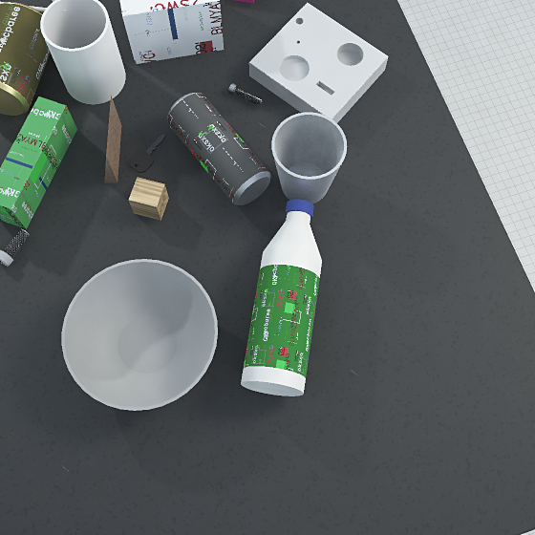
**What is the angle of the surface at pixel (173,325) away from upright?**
82 degrees

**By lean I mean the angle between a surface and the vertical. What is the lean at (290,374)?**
58 degrees

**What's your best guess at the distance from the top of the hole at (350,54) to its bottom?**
16 mm

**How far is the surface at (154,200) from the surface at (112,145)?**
81 mm

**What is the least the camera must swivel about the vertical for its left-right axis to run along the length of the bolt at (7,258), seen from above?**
56 degrees

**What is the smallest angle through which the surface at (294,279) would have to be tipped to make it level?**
12 degrees

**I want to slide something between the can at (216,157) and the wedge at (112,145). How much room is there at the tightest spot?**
58 mm

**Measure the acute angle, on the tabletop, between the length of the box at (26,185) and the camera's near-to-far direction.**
20 degrees

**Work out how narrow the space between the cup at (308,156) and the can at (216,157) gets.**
8 mm

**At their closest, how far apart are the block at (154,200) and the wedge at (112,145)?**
31 mm

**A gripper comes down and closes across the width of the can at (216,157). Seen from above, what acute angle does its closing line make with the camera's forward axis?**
52 degrees

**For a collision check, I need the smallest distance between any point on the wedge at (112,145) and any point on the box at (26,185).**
37 mm

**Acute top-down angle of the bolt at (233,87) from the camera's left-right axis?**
30 degrees

